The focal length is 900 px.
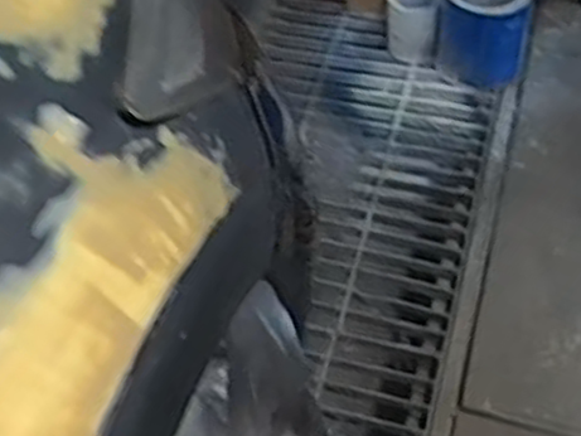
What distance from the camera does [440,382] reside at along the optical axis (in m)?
1.371

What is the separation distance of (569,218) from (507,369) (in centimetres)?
29.8

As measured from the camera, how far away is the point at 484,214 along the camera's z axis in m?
1.547

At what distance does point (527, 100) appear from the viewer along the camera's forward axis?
5.347 ft

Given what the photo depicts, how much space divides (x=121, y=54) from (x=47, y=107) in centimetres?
9.1

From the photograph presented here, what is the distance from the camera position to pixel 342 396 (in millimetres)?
1383

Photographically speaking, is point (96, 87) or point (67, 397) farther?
point (96, 87)

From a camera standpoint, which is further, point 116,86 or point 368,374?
point 368,374

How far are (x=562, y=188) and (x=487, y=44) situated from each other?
27.8 centimetres

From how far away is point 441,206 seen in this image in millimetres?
1574

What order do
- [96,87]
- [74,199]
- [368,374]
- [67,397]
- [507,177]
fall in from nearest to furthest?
[67,397] → [74,199] → [96,87] → [368,374] → [507,177]

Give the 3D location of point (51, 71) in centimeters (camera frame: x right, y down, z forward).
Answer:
(-15.9, -9.7, 58.9)

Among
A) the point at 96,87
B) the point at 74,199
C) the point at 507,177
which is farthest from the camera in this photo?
the point at 507,177

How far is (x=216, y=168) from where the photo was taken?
0.655 metres

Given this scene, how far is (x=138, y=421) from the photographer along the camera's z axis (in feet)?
1.799

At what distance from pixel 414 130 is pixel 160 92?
3.535ft

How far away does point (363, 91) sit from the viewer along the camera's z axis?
171.1 centimetres

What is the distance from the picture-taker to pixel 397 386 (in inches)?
54.31

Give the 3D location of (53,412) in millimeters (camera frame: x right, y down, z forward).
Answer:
(-124, 102, 470)

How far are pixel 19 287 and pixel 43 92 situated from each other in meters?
0.148

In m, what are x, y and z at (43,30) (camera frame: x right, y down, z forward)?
(-0.169, -0.128, 0.609)

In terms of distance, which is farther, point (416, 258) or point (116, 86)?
point (416, 258)

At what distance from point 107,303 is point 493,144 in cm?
120.6
